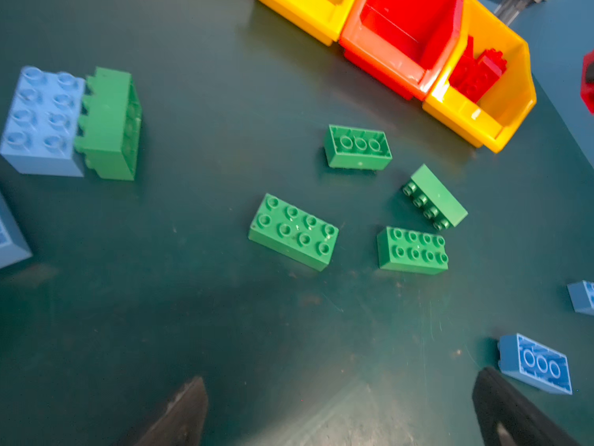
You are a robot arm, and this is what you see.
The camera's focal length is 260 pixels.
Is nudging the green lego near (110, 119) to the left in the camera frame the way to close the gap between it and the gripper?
no
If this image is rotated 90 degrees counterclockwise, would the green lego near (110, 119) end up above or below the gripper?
below
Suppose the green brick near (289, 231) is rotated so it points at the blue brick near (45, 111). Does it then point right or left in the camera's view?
left
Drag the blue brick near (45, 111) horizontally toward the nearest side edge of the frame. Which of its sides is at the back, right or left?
right
